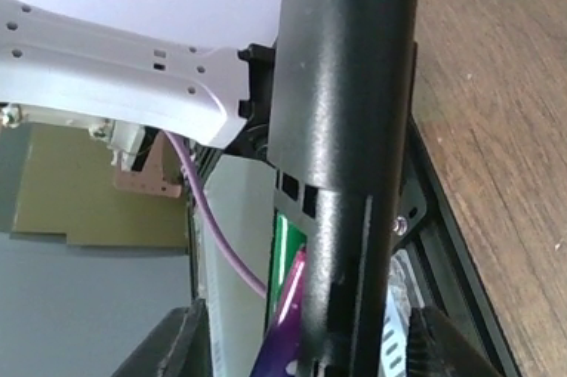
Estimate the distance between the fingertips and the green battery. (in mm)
About 20 millimeters from the green battery.
